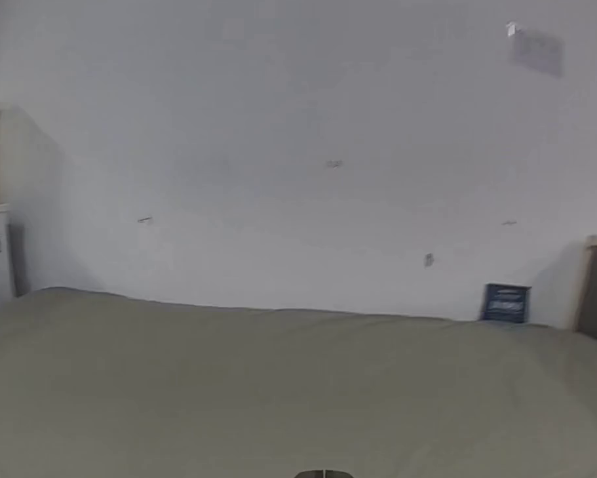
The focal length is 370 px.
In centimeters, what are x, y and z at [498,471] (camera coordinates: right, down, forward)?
(28.9, 32.5, 41.0)

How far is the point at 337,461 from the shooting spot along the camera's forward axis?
45.3 cm

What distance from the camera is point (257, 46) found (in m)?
1.16

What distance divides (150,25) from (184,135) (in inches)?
18.48

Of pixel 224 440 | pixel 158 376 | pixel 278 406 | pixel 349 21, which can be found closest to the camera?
pixel 224 440

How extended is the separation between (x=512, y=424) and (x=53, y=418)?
80.2 cm

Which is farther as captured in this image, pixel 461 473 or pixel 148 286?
pixel 148 286

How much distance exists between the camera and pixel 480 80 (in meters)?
1.09

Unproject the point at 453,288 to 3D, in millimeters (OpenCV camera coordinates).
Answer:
(522, 154, 1179)

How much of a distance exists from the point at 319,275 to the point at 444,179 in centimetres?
51.8

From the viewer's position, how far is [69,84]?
123.9 cm

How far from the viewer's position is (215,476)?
16.32 inches

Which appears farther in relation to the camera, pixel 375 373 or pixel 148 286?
pixel 148 286

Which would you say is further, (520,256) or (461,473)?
(520,256)

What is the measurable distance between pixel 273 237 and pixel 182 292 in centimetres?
38.1

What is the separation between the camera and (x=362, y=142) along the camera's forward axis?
1.16 metres

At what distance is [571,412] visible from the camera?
53.3cm

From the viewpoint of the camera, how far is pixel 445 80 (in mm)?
1108

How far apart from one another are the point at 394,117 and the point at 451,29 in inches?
15.16

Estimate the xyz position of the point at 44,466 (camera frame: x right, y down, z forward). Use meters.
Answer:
(-0.372, 0.296, 0.381)

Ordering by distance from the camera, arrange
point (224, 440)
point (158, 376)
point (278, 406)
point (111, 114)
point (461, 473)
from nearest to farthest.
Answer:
point (461, 473) < point (224, 440) < point (278, 406) < point (158, 376) < point (111, 114)

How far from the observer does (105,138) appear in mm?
1247

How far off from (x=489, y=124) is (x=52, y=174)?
1603mm
